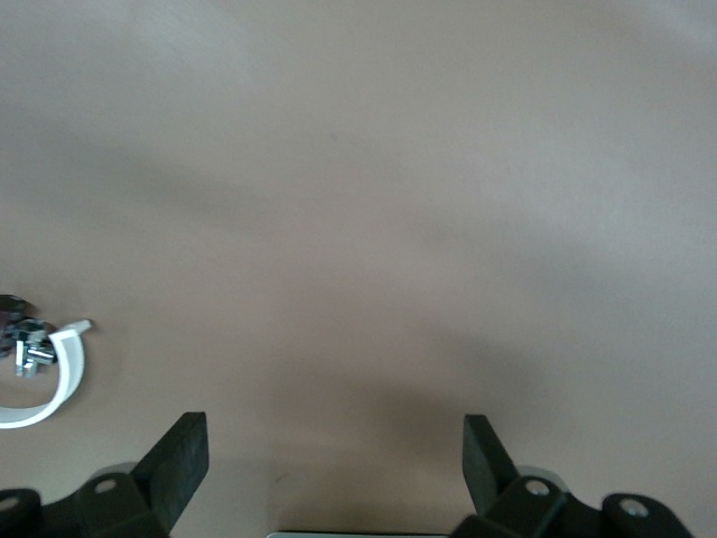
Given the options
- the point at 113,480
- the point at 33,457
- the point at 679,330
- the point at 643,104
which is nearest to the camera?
the point at 113,480

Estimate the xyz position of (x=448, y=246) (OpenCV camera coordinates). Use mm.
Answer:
(83, -27, 419)

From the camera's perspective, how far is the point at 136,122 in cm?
37.8

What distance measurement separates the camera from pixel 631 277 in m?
0.433

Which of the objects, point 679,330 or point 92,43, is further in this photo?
point 679,330

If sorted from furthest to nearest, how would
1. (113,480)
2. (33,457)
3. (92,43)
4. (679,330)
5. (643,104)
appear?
(33,457)
(679,330)
(643,104)
(92,43)
(113,480)

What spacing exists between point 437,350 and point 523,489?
35.3cm

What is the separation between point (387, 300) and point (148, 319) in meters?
0.241

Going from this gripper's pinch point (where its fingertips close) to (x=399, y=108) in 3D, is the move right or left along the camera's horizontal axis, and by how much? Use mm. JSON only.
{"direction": "right", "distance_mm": 43}

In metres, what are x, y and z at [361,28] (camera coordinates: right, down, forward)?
(-0.001, -0.204, 0.359)

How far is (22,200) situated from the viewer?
1.300ft

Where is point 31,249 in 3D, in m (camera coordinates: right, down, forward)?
(-0.315, -0.023, 0.411)

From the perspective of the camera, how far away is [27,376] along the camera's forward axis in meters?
0.438

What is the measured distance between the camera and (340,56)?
36.5 cm

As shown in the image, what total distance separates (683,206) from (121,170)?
528 millimetres

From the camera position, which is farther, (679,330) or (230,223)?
(679,330)

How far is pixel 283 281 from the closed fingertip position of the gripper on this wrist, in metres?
0.276

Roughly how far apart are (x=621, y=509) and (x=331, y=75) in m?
0.363

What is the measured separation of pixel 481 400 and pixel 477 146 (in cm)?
26.9

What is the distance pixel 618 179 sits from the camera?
1.322ft

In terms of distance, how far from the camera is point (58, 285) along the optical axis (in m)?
0.422

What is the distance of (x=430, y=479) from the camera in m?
0.506

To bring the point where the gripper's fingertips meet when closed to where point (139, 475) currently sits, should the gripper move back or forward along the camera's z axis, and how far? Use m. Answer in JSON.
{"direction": "back", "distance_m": 0.049}

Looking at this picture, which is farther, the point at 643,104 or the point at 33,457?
the point at 33,457

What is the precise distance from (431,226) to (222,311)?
0.223 m

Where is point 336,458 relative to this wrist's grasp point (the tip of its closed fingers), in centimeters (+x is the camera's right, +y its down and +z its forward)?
(-1.9, 14.9, 33.0)

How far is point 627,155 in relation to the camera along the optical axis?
0.396m
